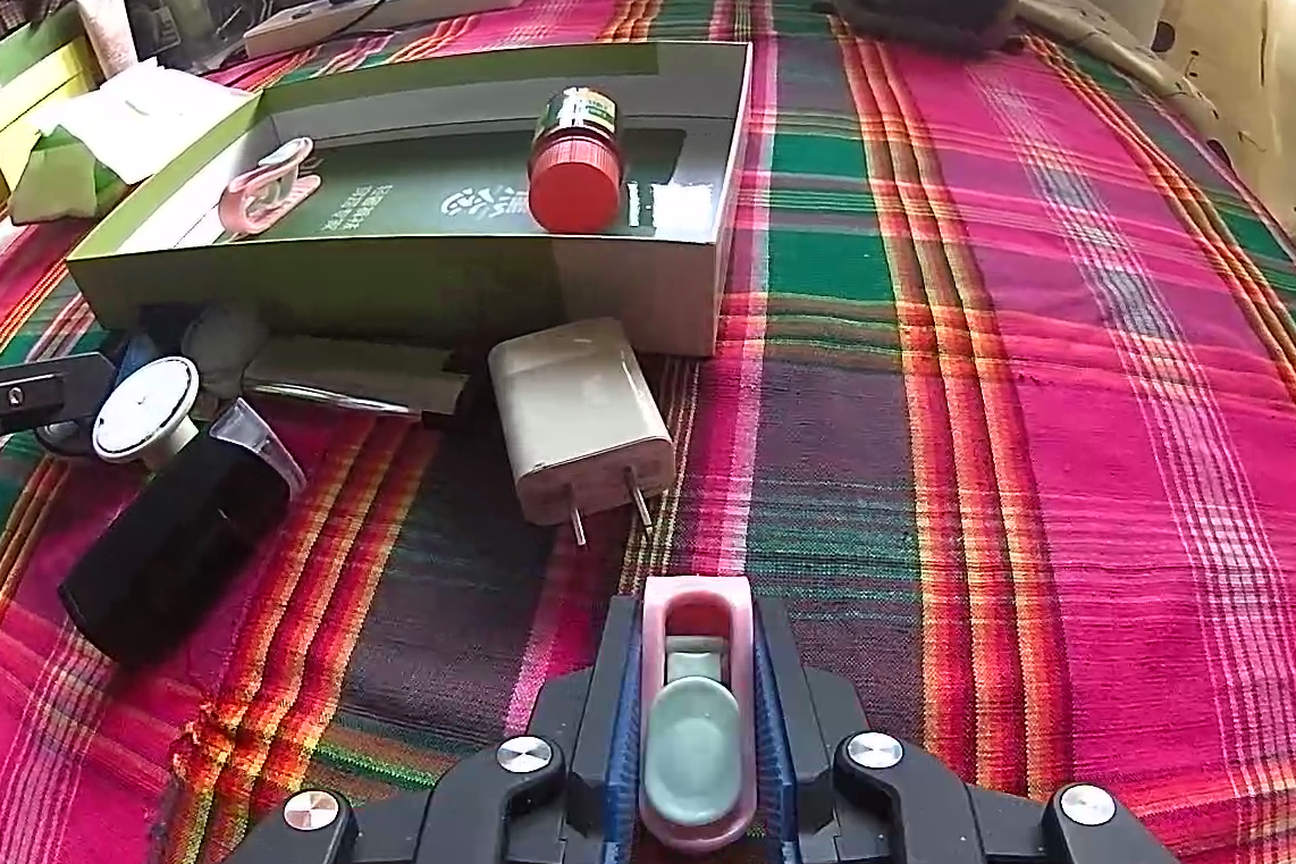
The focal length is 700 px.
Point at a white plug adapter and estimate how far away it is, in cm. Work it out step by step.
Location: (588, 437)
Opposite edges: (509, 451), (659, 411)
Size in the image = √((659 − 509)² + (451 − 411)²) = 155 px
Real size ≈ 3.1 cm
Distance = focal length × real size / size in the image = 700 × 3.1 / 155 = 14.0 cm
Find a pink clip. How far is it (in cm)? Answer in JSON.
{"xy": [676, 606], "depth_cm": 11.1}
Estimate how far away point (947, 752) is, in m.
0.11
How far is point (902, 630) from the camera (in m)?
0.13
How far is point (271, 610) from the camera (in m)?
0.13
